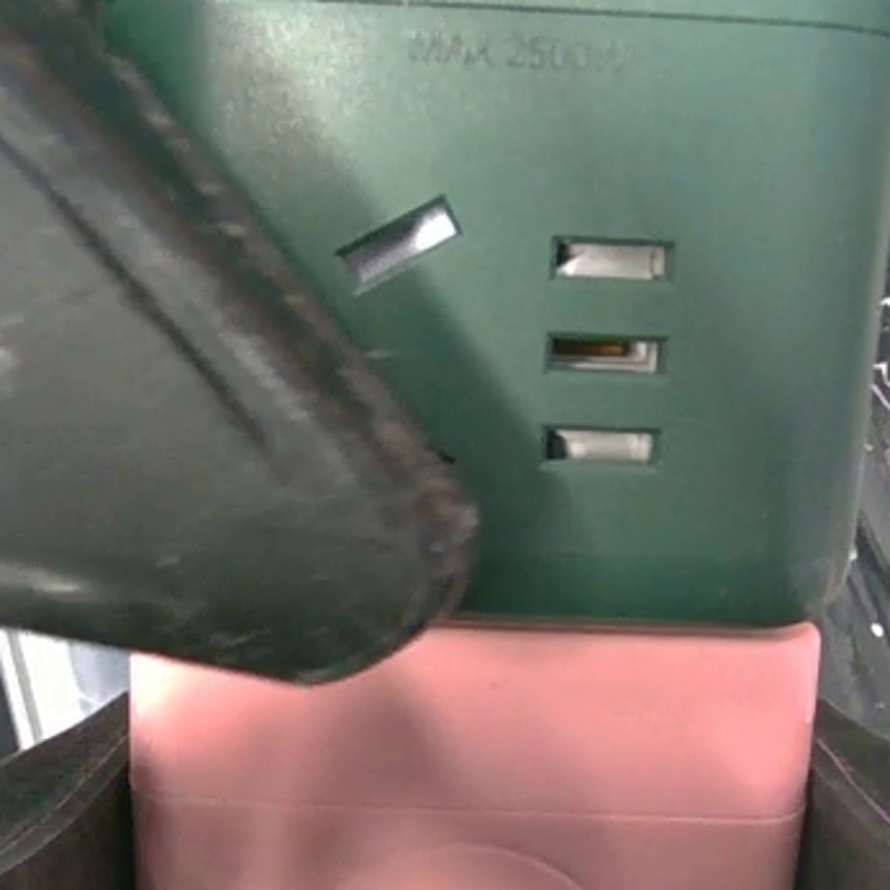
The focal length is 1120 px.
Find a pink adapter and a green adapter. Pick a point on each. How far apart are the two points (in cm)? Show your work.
Pink adapter: at (465, 842), depth ≈ 9.1 cm
Green adapter: at (542, 88), depth ≈ 7.9 cm
Offset in the image plane ≈ 5.7 cm
Depth offset = 9.1 − 7.9 = 1.2 cm
Distance = √(offset in the image plane² + depth offset²) = √(5.7² + 1.2²) = 5.8 cm
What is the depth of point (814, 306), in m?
0.083
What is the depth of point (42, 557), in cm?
6.0
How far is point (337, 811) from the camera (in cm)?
9.0
